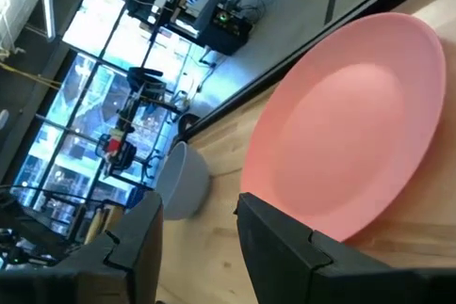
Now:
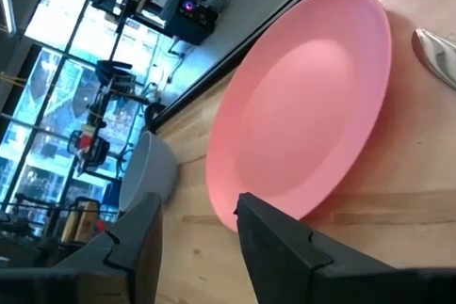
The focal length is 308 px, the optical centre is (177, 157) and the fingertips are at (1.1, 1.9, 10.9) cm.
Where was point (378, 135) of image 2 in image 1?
[427, 164]
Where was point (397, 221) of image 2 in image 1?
[445, 253]
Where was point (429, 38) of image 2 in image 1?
out of view
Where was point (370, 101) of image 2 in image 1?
[421, 129]
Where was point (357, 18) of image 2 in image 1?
[408, 45]
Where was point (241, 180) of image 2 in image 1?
[278, 196]
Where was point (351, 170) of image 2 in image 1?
[399, 197]
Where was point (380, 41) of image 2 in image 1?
[433, 70]
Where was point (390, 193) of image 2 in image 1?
[439, 224]
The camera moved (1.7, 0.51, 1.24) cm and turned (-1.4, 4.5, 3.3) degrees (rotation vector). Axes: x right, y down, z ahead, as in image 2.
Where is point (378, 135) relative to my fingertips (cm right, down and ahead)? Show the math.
In image 1: (427, 164)
Lens distortion: small, but the shift is too small to rely on once the turn is undone
Depth by eye ≈ 21.2 cm
Right of the camera ≈ 14.0 cm
Down from the camera ≈ -1.5 cm
From the fingertips = (right, down, depth) − fingertips = (14.0, -1.5, 21.2) − (1.1, 1.9, 10.9) = (12.9, -3.4, 10.3) cm
Between the fingers? no
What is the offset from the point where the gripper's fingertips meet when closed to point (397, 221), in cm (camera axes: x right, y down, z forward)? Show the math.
In image 1: (445, 253)
Lens distortion: small, but the shift is too small to rely on once the turn is undone
Depth by eye ≈ 18.1 cm
Right of the camera ≈ 13.1 cm
Down from the camera ≈ 3.9 cm
From the fingertips = (right, down, depth) − fingertips = (13.1, 3.9, 18.1) − (1.1, 1.9, 10.9) = (12.0, 2.0, 7.2) cm
Between the fingers? no
